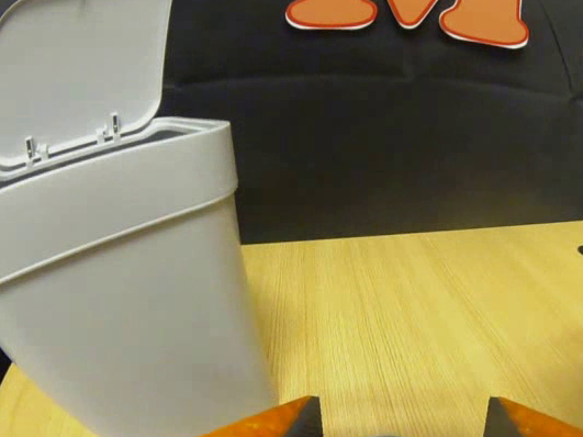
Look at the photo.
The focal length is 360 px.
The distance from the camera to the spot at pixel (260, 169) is 21.2 inches.
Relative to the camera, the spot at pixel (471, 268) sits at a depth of 18.7 inches.
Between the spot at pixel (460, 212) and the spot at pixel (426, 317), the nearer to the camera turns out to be the spot at pixel (426, 317).
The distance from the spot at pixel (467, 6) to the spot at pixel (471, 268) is 18.0 inches.
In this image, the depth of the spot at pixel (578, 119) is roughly 17.7 inches.
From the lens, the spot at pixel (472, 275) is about 18.0 inches away.
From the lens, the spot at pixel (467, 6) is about 14.7 inches away.
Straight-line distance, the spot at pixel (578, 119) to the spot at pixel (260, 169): 22.2 inches.
